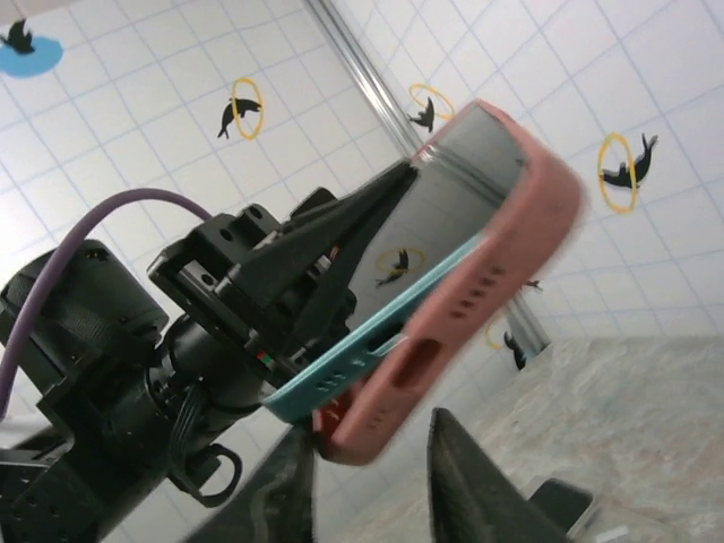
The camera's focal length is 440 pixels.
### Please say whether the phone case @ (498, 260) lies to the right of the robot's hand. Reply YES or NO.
YES

